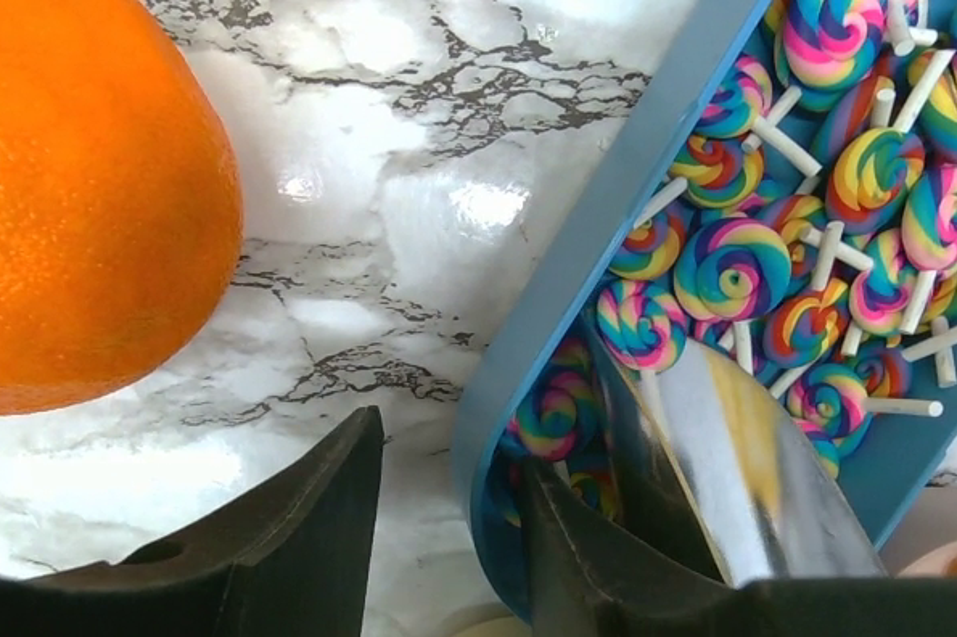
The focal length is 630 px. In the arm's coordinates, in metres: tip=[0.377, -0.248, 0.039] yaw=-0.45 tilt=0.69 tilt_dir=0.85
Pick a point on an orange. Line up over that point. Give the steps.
Orange: at (98, 205)
Spot straight below the gripper: (431, 447)
Error right in the image: about -0.054 m
Error up in the image: about 0.057 m
Image right, in the arm's axes = (cos(yaw), sin(yaw)) = (cos(-0.45), sin(-0.45)) = (0.900, -0.435)
Image up, in the arm's axes = (-sin(yaw), cos(yaw)) = (0.435, 0.900)
Move = error right * image right + error up * image up = -0.054 * (0.900, -0.435) + 0.057 * (0.435, 0.900) = (-0.024, 0.075) m
New position = tip + move = (0.377, -0.248) + (-0.024, 0.075) = (0.353, -0.173) m
Length of the move = sqrt((-0.024)^2 + 0.075^2) = 0.079 m
Lined up before moving (within 0.02 m)? 0.079 >= 0.02, so no
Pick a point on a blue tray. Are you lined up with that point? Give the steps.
Blue tray: at (883, 475)
Spot straight below the gripper: (431, 447)
Error right in the image: about 0.117 m
Error up in the image: about -0.007 m
Image right, in the arm's axes = (cos(yaw), sin(yaw)) = (cos(-0.45), sin(-0.45)) = (0.900, -0.435)
Image up, in the arm's axes = (-sin(yaw), cos(yaw)) = (0.435, 0.900)
Move = error right * image right + error up * image up = 0.117 * (0.900, -0.435) + (-0.007) * (0.435, 0.900) = (0.102, -0.057) m
New position = tip + move = (0.377, -0.248) + (0.102, -0.057) = (0.479, -0.305) m
Length of the move = sqrt(0.102^2 + (-0.057)^2) = 0.117 m
Lined up (within 0.02 m)? 0.117 >= 0.02, so no
